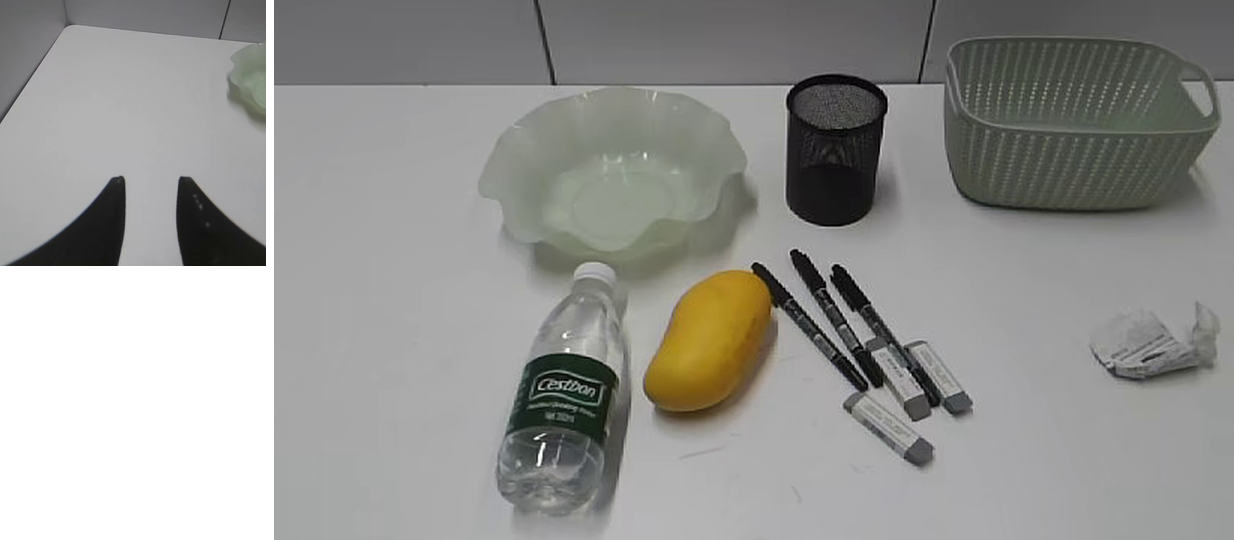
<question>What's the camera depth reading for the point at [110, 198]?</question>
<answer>roughly 3.8 inches</answer>
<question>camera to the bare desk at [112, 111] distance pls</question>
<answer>roughly 19.7 inches</answer>
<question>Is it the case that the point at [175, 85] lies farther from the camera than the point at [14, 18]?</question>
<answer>yes</answer>
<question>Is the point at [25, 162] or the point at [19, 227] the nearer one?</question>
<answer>the point at [19, 227]</answer>
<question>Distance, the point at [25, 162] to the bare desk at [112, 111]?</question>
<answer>roughly 6.6 inches</answer>
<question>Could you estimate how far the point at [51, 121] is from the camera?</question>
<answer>roughly 18.9 inches</answer>
